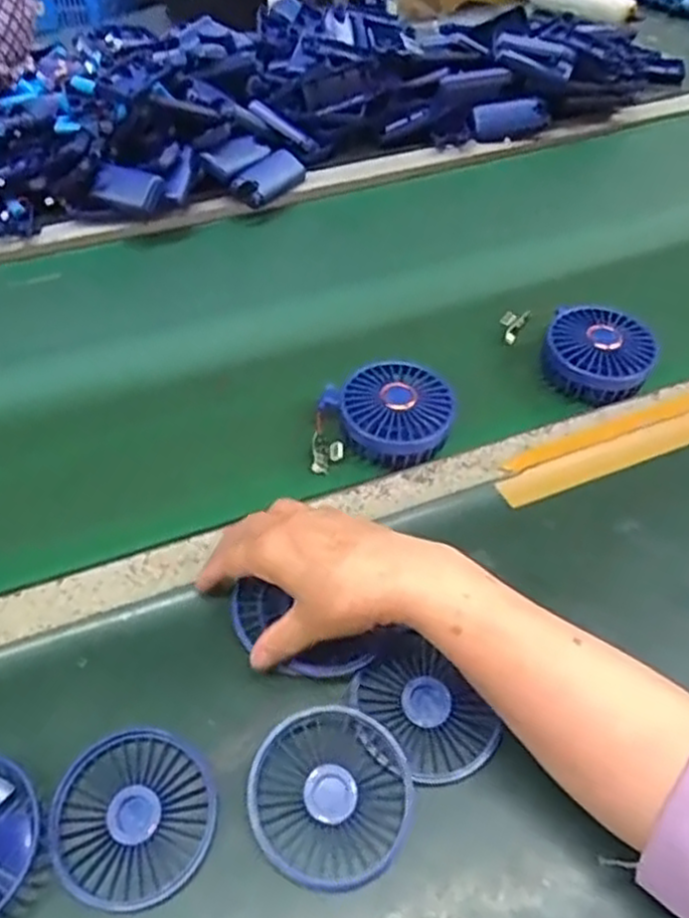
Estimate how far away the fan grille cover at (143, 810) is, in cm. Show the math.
Edge pixels: (132, 729), (132, 913)
Physical size: about 10.1 cm
Apparent size = 913 - 729 = 184 px
Focal length: about 740 px
Distance = focal length * physical size / apparent size = 740 * 10.1 / 184 = 40.6 cm
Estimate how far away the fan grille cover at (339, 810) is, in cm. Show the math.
Edge pixels: (329, 705), (329, 892)
Physical size: about 10.4 cm
Apparent size = 892 - 705 = 187 px
Distance = focal length * physical size / apparent size = 740 * 10.4 / 187 = 41.2 cm
